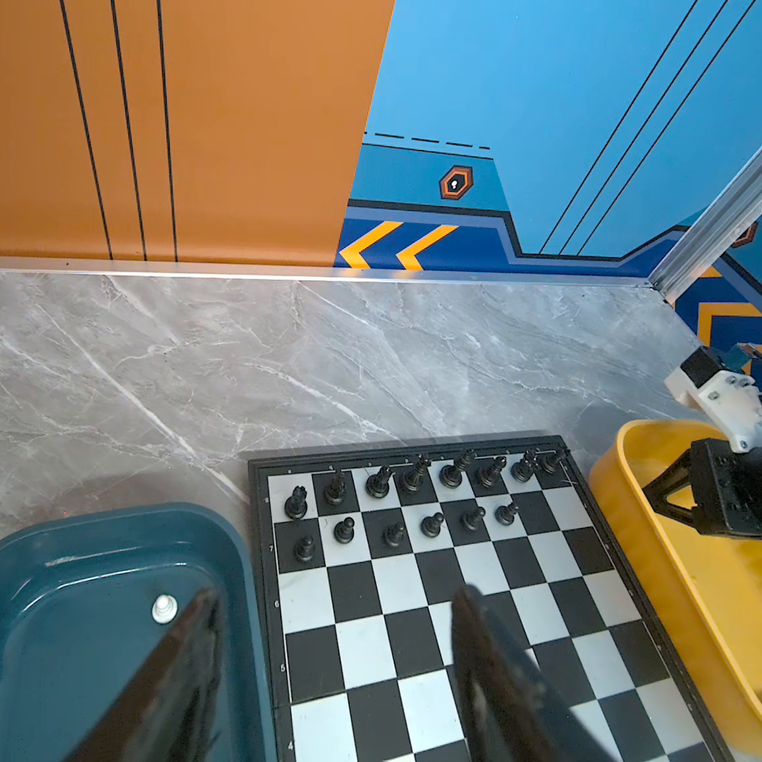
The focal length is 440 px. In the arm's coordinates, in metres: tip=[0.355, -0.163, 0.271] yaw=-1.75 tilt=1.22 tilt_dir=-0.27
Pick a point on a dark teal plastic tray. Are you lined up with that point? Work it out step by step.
Dark teal plastic tray: pixel (42, 631)
Where the gripper would land if lowered vertically: (247, 725)
Gap right in the image ≈ -0.132 m
Gap up in the image ≈ 0.047 m
Image right, in the arm's axes = (cos(yaw), sin(yaw)) = (cos(-1.75), sin(-1.75)) = (-0.178, -0.984)
Image up, in the arm's axes = (-sin(yaw), cos(yaw)) = (0.984, -0.178)
Move = gap right × image right + gap up × image up = -0.132 × (-0.178, -0.984) + 0.047 × (0.984, -0.178) = (0.070, 0.122) m
Target = tip + move = (0.355, -0.163) + (0.070, 0.122) = (0.425, -0.041) m
Distance to move = √(0.070² + 0.122²) = 0.141 m
Lined up (within 0.02 m)? 0.141 ≥ 0.02, so no
